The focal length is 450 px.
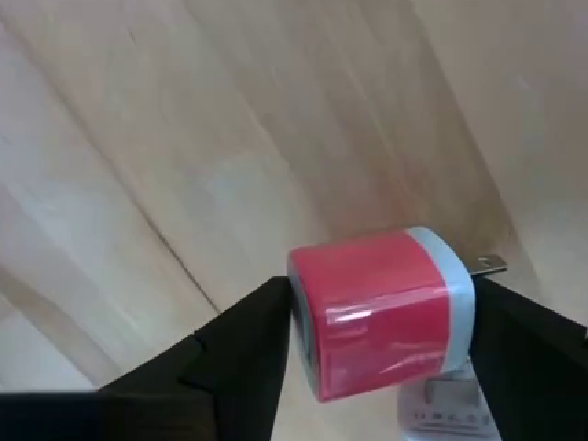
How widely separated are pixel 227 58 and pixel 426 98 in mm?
44

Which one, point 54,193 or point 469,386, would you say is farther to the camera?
point 54,193

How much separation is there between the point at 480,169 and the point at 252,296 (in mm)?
56

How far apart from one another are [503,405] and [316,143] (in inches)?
2.65

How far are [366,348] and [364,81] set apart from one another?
5.4 centimetres

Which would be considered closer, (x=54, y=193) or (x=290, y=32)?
(x=290, y=32)

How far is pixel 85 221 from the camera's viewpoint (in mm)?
140

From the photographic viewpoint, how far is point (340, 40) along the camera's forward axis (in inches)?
3.58

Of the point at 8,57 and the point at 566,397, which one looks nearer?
the point at 566,397

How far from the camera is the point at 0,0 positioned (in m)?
0.11

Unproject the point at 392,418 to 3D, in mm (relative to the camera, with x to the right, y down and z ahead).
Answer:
(32, 64, 142)

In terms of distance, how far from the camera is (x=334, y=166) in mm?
105

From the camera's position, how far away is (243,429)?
0.07 meters

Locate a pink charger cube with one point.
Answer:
(379, 311)

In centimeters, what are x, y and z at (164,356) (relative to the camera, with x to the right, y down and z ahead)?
(-1.9, 2.0, 6.9)

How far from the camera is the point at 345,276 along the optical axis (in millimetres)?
88

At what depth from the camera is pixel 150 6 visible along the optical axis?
3.95 inches

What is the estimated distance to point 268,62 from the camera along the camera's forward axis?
0.322 ft
